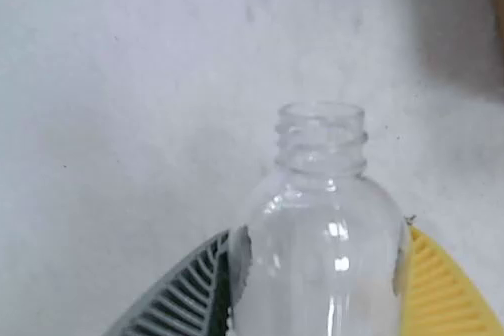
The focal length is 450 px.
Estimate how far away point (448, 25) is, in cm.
18.3
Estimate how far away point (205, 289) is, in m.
0.104
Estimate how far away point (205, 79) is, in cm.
20.6
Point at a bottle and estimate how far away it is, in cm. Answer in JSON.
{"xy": [318, 240], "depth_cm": 10.7}
